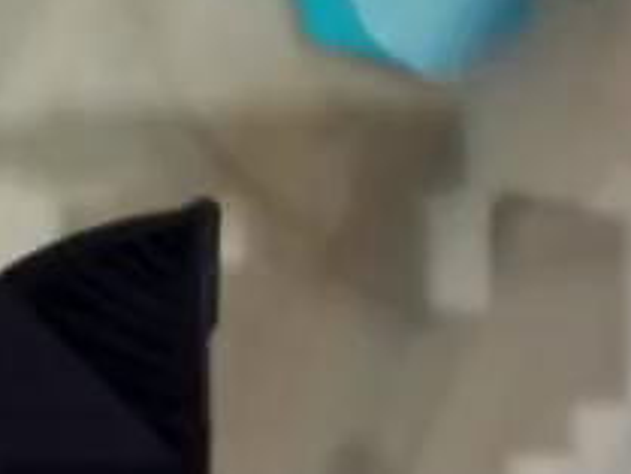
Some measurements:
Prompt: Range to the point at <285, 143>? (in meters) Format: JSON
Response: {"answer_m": 0.371}

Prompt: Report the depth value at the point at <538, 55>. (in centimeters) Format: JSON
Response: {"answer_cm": 37.9}

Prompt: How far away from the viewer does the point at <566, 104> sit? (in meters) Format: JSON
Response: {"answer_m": 0.380}

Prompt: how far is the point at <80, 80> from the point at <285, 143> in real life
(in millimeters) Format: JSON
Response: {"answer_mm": 73}

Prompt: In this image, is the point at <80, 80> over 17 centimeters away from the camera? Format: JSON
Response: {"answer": true}

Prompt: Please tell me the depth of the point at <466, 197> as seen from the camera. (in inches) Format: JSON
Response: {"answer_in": 14.8}

